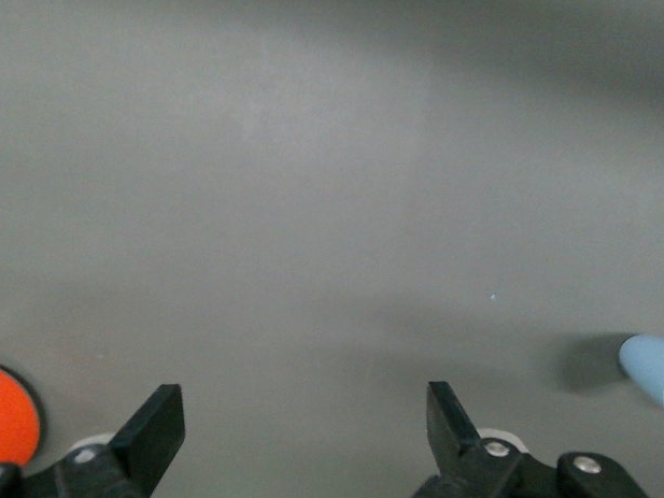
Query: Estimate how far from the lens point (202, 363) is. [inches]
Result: 23.0
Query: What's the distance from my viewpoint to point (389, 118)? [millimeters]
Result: 520
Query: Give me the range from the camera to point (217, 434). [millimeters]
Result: 597
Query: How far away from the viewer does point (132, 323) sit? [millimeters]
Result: 583
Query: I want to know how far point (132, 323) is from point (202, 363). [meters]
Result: 0.113
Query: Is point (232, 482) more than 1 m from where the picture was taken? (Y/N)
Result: N
